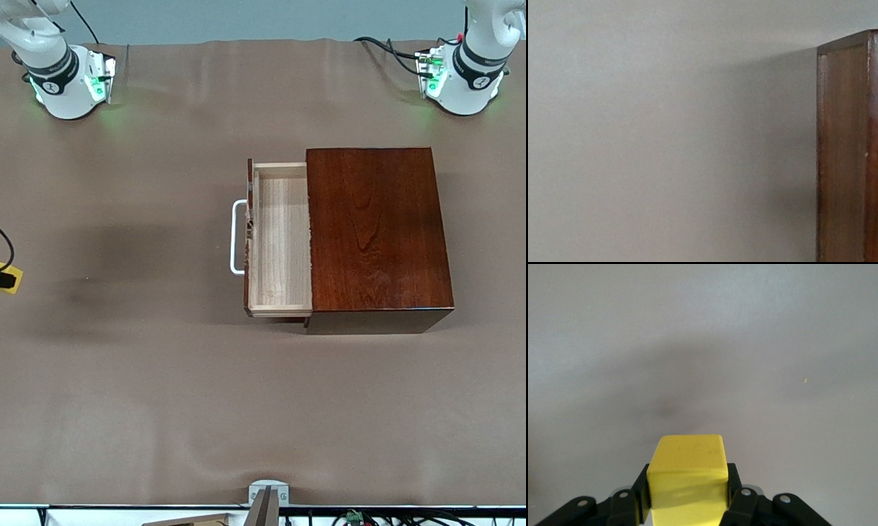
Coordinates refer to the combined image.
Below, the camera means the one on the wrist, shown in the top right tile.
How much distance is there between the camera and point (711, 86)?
2.039ft

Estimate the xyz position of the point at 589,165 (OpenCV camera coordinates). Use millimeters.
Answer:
(-169, 51, 640)

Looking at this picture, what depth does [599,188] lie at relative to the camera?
0.64m

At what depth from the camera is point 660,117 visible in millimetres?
629

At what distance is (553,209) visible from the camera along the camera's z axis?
64.9 cm

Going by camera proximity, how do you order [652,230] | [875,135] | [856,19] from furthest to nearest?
[652,230]
[856,19]
[875,135]

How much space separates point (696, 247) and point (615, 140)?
0.20 m

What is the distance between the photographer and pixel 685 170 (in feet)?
2.08

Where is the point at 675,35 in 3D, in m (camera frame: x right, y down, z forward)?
(-0.040, -0.131, 0.616)

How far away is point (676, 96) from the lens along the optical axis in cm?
62.5

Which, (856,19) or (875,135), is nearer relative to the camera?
(875,135)

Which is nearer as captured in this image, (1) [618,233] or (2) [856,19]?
(2) [856,19]

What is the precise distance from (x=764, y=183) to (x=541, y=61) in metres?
0.36

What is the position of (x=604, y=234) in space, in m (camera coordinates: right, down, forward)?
(-0.151, 0.158, 0.650)

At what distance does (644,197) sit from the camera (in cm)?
64.2

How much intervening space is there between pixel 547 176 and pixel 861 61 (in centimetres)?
46.2

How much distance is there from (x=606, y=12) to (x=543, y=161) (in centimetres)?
23.6

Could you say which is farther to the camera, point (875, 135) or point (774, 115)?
point (774, 115)

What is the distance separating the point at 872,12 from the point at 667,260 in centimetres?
45.6

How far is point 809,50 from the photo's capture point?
2.006 ft

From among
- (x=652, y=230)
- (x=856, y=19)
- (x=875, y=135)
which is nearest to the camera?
(x=875, y=135)

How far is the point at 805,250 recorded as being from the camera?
2.106 feet

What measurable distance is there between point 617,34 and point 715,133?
195mm
